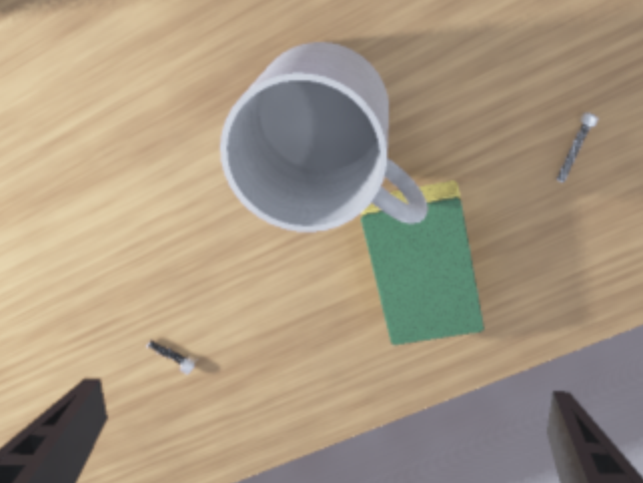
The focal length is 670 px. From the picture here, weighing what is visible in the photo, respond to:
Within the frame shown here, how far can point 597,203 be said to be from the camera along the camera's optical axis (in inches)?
16.11

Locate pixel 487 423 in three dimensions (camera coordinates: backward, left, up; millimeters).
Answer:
(-884, -219, -238)

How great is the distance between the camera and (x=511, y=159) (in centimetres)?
40.3

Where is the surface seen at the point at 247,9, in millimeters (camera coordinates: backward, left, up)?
(-380, 43, 134)

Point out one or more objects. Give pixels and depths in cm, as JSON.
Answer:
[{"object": "mug", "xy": [315, 143], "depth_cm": 40.8}, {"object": "bolt", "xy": [577, 145], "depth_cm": 38.7}, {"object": "sponge", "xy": [425, 269], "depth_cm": 40.6}]

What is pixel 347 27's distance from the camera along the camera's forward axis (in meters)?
0.378

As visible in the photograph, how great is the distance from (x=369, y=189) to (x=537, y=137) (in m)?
0.127

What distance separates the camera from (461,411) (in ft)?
3.052

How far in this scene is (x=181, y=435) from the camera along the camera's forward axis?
527mm

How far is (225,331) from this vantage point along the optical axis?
481mm

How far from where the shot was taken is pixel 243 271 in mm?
458

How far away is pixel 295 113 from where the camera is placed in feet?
1.314
